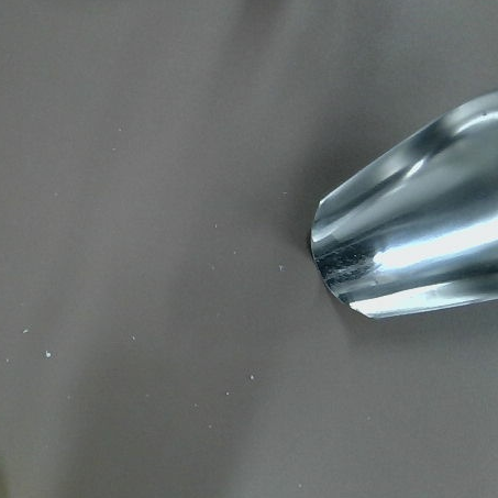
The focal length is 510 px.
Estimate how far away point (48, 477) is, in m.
0.29
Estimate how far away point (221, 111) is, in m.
0.30
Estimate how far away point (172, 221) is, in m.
0.30
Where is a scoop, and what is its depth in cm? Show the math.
Pixel: (439, 225)
Opposite edges: (423, 127), (454, 305)
Size in pixels = sqrt((454 - 423)**2 + (305 - 127)**2) = 181 px
Actual size ~ 9.4 cm
Depth = focal length * actual size / size in pixels = 510 * 9.4 / 181 = 26.5 cm
